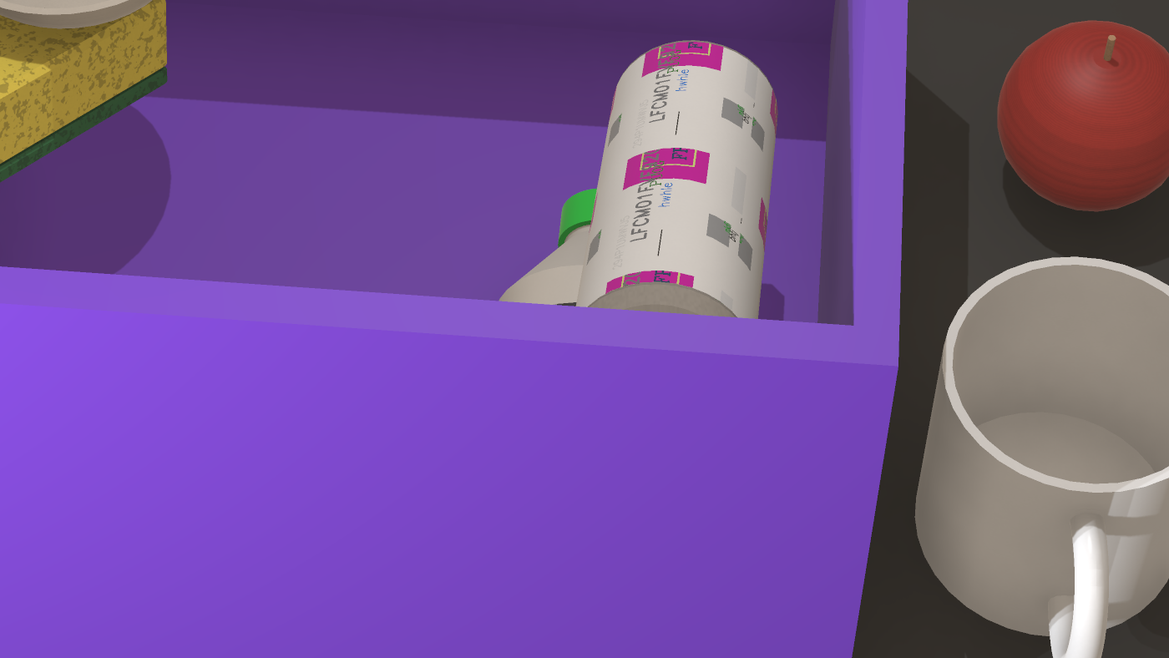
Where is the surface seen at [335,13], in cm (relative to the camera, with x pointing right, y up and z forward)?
(-9.0, 11.4, 101.5)

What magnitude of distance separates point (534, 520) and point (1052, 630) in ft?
0.64

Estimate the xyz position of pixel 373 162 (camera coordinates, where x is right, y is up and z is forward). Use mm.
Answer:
(-73, 58, 976)

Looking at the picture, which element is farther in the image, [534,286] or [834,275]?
[534,286]

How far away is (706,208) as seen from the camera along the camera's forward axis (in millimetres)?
816

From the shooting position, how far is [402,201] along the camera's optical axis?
96.6 centimetres

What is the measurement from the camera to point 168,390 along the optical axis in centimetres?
69.8

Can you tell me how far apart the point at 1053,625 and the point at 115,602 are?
280 mm

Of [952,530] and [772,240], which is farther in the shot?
[772,240]

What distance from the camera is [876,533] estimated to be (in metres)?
0.89

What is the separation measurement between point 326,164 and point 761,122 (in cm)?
18.0

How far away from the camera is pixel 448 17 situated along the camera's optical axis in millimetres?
1012

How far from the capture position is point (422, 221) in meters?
0.96

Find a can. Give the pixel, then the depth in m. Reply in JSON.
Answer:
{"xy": [684, 185], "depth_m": 0.822}

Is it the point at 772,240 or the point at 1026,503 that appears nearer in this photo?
the point at 1026,503

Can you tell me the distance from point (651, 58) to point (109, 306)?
261 millimetres

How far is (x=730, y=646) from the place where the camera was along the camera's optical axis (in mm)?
781

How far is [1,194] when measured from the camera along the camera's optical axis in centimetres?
96.8
